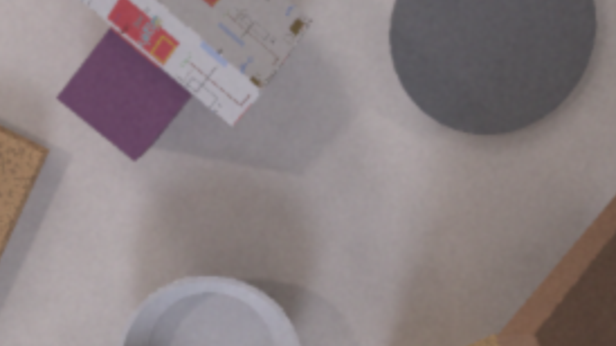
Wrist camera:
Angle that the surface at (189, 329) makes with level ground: 0°
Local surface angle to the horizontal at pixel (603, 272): 45°
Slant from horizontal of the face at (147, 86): 0°
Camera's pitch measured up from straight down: 9°
